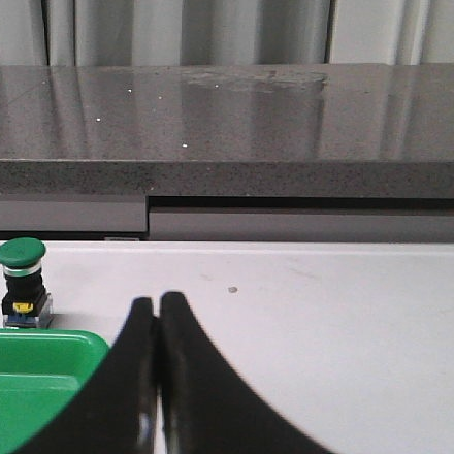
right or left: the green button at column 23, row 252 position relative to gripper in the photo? left
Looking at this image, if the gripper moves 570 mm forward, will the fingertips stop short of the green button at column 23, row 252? no
